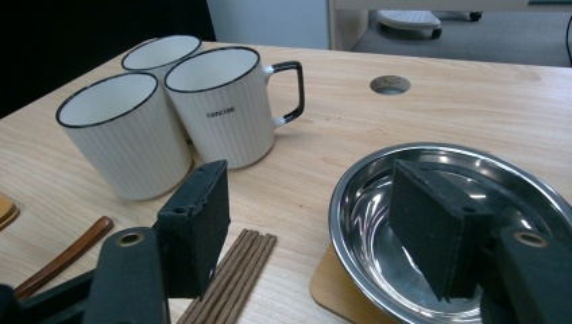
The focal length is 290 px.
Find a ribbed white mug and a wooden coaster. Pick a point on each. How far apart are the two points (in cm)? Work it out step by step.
Ribbed white mug: pixel (211, 118), depth ≈ 25.1 cm
Wooden coaster: pixel (336, 293), depth ≈ 19.4 cm
Offset in the image plane ≈ 15.9 cm
Depth offset = 25.1 − 19.4 = 5.7 cm
Distance = √(offset in the image plane² + depth offset²) = √(15.9² + 5.7²) = 16.9 cm
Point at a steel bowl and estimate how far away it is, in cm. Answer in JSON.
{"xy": [522, 201], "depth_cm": 18.3}
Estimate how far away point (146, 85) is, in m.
0.277
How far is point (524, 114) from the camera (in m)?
0.298
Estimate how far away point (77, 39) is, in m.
1.245
